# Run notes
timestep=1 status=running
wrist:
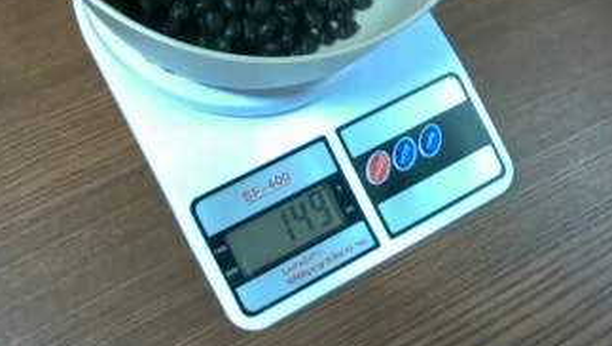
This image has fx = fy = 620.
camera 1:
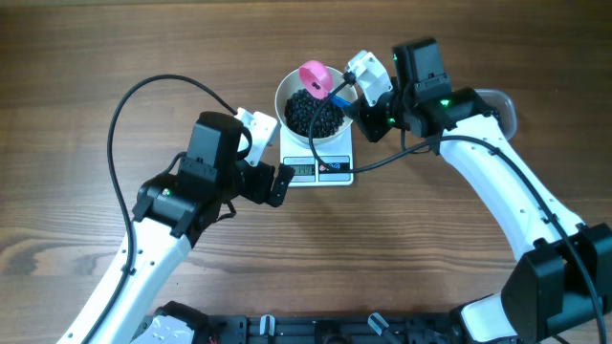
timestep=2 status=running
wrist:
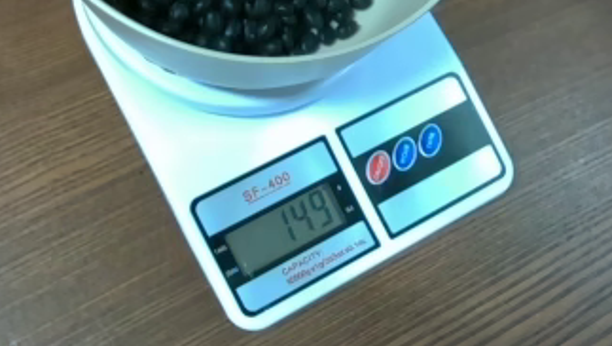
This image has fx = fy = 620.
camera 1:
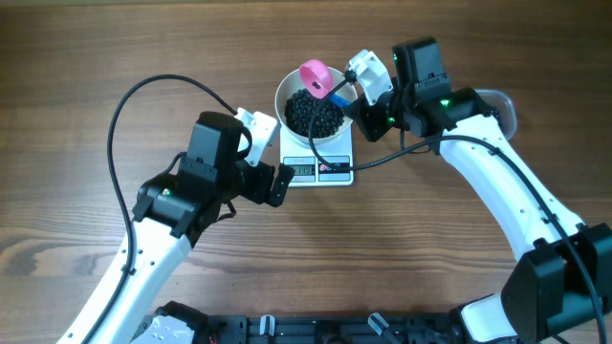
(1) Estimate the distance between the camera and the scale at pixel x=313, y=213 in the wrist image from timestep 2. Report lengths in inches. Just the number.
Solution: 10.8
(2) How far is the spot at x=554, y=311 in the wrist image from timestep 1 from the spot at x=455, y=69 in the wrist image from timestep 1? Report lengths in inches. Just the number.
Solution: 5.0
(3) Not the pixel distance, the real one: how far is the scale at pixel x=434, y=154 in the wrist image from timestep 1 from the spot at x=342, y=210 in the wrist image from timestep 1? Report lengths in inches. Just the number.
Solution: 2.0
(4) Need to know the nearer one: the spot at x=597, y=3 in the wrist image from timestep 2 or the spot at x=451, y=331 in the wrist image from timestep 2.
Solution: spot at x=451, y=331 in the wrist image from timestep 2
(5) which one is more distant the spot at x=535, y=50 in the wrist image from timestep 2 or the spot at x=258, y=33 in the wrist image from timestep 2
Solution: spot at x=535, y=50 in the wrist image from timestep 2
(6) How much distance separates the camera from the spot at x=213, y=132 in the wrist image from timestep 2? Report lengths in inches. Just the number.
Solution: 10.6
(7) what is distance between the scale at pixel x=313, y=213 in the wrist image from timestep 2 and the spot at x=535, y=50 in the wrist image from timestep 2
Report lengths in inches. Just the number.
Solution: 6.2
